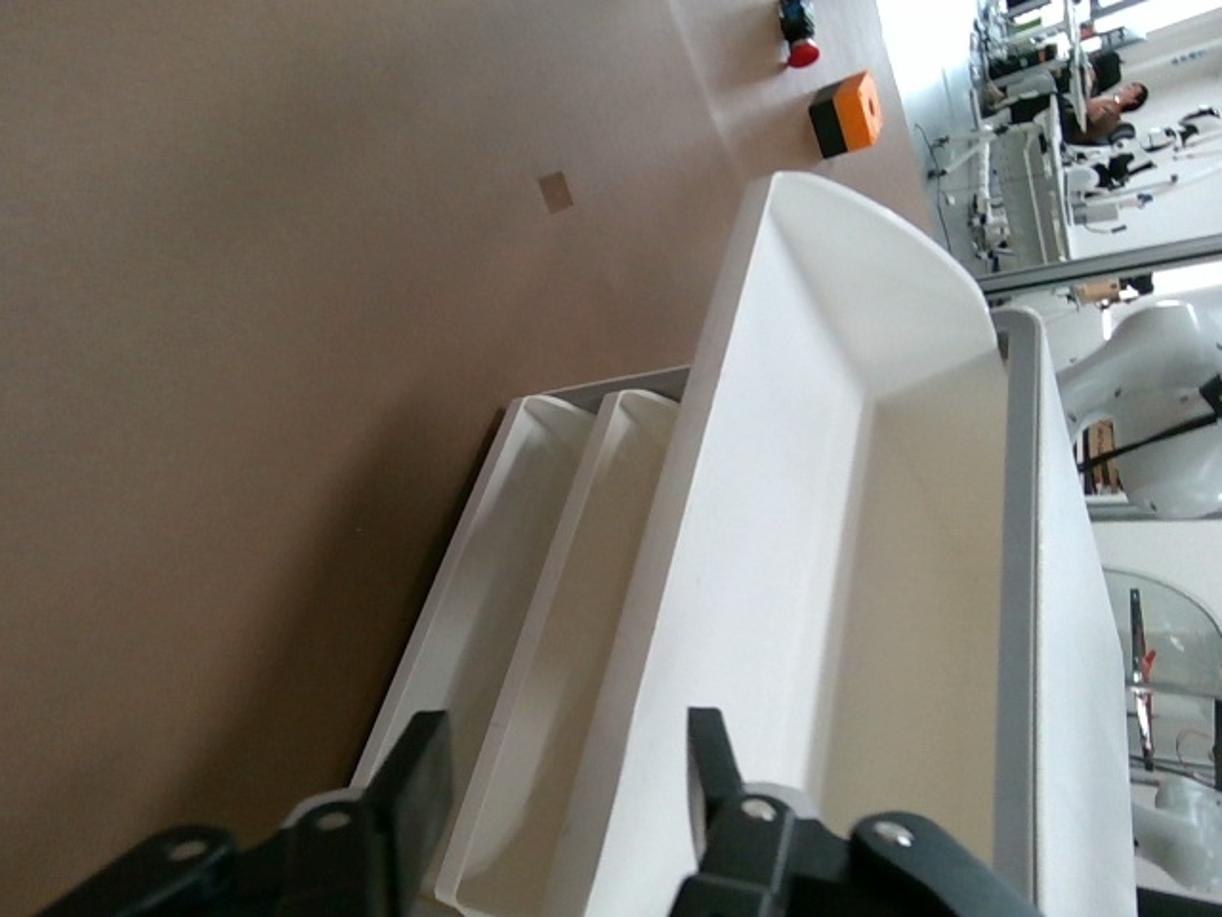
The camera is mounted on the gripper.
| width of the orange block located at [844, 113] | 8.9 cm |
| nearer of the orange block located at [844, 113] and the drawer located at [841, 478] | the drawer |
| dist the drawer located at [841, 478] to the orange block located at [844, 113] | 72.0 cm |
